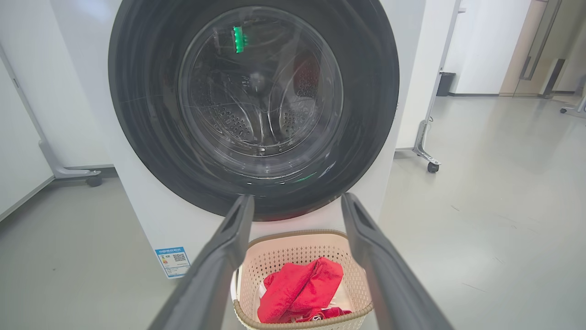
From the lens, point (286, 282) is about 417mm away.
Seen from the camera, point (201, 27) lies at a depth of 339mm.
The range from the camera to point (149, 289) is 484mm.
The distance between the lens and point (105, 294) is 454mm.
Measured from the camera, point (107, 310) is 430mm away.
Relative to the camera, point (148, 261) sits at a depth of 541mm.
